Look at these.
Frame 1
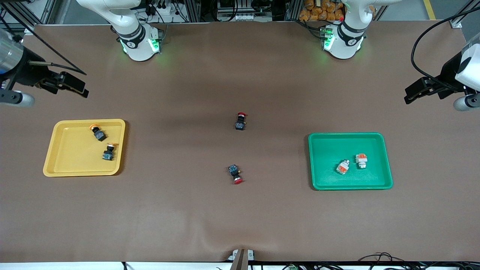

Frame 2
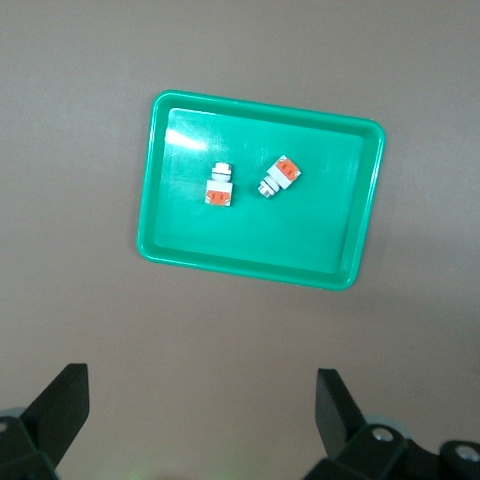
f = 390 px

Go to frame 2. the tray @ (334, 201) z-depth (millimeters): 590
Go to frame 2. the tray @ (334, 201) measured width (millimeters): 338
